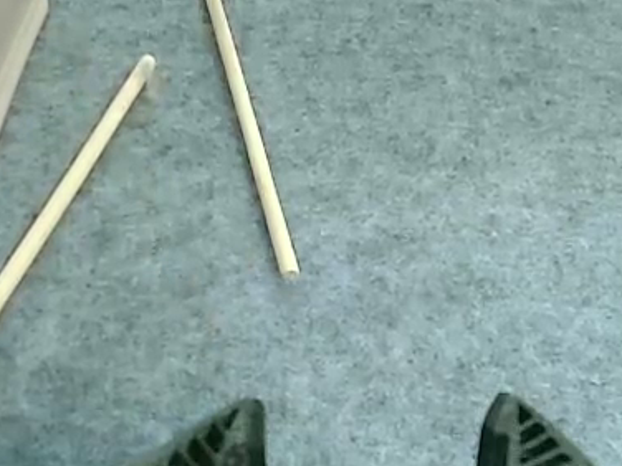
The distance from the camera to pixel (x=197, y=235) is 9.0 inches.
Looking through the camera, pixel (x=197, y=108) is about 10.2 inches away.
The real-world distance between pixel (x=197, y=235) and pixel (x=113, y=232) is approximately 1.0 inches.
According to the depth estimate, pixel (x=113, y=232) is 8.9 inches from the camera.
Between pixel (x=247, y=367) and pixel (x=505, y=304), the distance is 3.1 inches.
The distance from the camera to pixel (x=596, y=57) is 11.7 inches.
